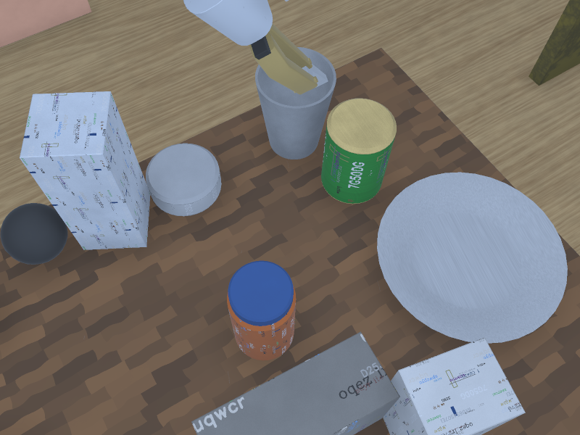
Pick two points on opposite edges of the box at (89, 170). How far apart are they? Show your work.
True size ≈ 10.2 cm
Edges: (41, 189), (134, 153)
Size in pixels = √((134 - 41)² + (189 - 153)²) = 100 px
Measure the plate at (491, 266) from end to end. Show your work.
True size ≈ 20.5 cm
Edges: (384, 213), (560, 301)
Size in pixels = √((560 - 384)² + (301 - 213)²) = 197 px
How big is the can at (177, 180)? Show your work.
True size ≈ 8.2 cm
Edges: (148, 188), (219, 170)
Size in pixels = √((219 - 148)² + (188 - 170)²) = 73 px
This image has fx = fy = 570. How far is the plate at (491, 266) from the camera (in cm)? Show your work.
Depth = focal length · true size / size in pixels = 570 · 20.5 / 197 = 59.3 cm
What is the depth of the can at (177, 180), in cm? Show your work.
Depth = focal length · true size / size in pixels = 570 · 8.2 / 73 = 64.0 cm
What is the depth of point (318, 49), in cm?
167.2
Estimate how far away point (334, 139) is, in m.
0.60
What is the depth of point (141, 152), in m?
1.49
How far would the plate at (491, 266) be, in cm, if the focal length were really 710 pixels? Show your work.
Depth = focal length · true size / size in pixels = 710 · 20.5 / 197 = 73.9 cm
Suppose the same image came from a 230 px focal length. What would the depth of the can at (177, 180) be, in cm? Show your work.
Depth = focal length · true size / size in pixels = 230 · 8.2 / 73 = 25.8 cm
